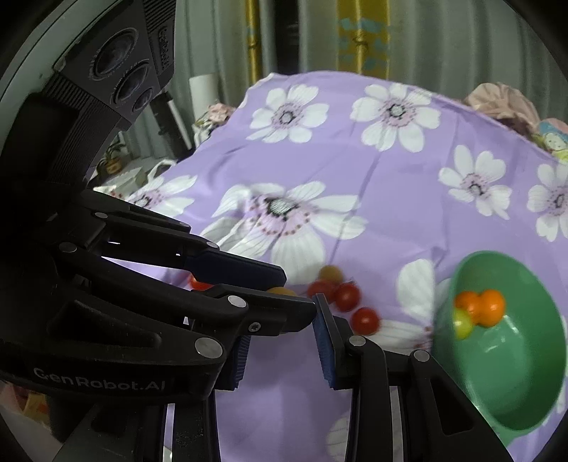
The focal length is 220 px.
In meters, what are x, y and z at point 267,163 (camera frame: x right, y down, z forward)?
(-0.035, -0.183, 0.474)

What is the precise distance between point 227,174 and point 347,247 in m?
0.308

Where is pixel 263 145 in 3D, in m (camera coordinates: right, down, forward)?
(-0.054, -0.266, 0.552)

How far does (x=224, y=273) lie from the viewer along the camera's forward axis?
0.367ft

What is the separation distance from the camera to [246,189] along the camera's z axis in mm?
330

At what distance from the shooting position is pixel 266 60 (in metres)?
0.805

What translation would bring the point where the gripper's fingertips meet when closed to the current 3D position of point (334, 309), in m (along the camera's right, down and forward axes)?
(0.053, 0.032, 0.087)

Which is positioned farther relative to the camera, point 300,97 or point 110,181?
point 110,181

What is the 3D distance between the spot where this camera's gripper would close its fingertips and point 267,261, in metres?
0.146

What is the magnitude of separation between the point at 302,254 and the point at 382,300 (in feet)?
0.376

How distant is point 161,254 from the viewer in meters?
0.099

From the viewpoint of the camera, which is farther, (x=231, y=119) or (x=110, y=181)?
(x=110, y=181)

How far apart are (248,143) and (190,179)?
225 mm

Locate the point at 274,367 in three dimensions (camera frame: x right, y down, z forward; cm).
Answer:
(-0.7, 11.2, 17.6)

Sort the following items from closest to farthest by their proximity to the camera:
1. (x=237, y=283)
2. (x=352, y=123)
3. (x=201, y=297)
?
(x=201, y=297) → (x=237, y=283) → (x=352, y=123)

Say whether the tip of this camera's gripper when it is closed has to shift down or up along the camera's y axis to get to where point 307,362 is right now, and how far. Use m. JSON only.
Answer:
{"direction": "down", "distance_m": 0.072}

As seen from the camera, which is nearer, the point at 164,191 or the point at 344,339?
the point at 344,339

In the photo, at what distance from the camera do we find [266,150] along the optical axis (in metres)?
0.530

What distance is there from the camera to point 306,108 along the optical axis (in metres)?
0.562

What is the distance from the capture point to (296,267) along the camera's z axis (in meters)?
0.264

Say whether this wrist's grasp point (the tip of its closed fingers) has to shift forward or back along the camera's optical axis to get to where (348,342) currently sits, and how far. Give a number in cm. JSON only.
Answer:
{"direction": "back", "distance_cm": 5.5}

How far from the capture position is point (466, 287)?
0.590 feet

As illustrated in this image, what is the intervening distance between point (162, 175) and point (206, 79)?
0.833m

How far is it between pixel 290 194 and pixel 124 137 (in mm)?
2441

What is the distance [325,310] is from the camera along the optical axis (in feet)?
0.321

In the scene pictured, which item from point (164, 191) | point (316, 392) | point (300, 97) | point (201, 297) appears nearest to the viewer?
point (201, 297)

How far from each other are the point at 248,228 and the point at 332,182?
19.7cm
